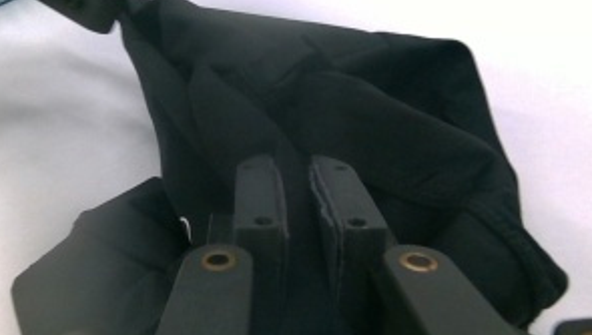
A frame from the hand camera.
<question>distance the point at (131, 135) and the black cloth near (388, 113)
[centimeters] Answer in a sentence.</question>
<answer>The 3D distance between the point at (131, 135) and the black cloth near (388, 113) comes to 14.2 cm.</answer>
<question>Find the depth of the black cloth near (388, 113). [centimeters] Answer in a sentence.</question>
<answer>The black cloth near (388, 113) sits 17.5 cm from the camera.</answer>
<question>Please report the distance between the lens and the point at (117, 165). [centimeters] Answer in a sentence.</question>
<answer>From the viewpoint of this photo, the point at (117, 165) is 22.2 cm away.</answer>
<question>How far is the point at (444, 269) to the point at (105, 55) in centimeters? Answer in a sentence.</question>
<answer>The distance from the point at (444, 269) to the point at (105, 55) is 28.5 cm.</answer>
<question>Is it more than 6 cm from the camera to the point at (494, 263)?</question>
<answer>yes</answer>
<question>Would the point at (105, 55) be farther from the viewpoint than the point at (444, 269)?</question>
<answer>yes</answer>
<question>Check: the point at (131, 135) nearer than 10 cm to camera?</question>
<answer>no</answer>
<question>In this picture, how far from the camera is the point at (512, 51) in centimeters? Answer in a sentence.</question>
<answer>The point at (512, 51) lies at roughly 27.1 cm from the camera.</answer>
